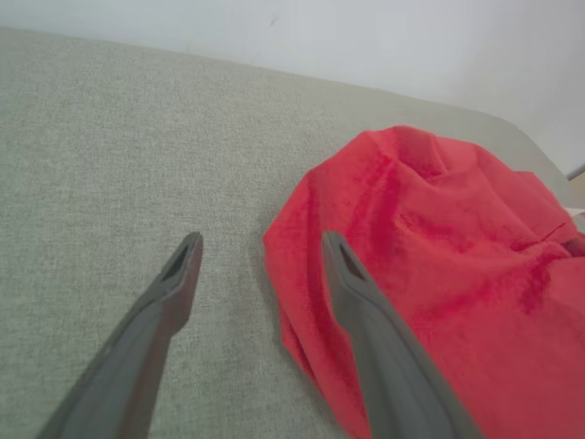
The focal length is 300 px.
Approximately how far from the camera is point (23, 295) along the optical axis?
0.414ft

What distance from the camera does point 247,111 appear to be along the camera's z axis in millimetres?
278

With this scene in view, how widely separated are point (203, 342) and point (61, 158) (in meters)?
0.149

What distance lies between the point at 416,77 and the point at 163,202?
62.4 centimetres

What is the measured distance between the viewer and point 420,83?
649mm

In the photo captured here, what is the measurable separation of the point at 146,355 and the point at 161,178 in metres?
0.156

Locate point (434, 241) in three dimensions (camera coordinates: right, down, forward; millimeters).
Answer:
(70, 11, 155)

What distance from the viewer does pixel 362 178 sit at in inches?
6.57

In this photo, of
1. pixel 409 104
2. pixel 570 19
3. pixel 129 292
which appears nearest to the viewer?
pixel 129 292

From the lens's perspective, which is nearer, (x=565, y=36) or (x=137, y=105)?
(x=137, y=105)

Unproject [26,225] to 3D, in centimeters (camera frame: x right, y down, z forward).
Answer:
(-14.5, 0.3, 14.4)

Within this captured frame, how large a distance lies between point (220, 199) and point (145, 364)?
15.1cm

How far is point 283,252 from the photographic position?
16.5 centimetres

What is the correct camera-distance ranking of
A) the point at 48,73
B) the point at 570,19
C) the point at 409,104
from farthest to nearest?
the point at 570,19, the point at 409,104, the point at 48,73

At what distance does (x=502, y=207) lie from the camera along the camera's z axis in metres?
0.172

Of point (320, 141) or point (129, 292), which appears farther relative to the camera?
point (320, 141)

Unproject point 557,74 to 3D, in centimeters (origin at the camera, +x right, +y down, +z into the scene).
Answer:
(59.9, -33.0, 71.7)

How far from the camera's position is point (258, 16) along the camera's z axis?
1.514ft

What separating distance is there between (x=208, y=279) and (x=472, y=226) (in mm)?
145

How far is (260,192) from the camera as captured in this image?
0.221 m

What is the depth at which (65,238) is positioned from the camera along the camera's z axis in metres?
0.148

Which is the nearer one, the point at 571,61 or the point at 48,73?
the point at 48,73

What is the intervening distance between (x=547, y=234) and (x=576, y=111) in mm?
936
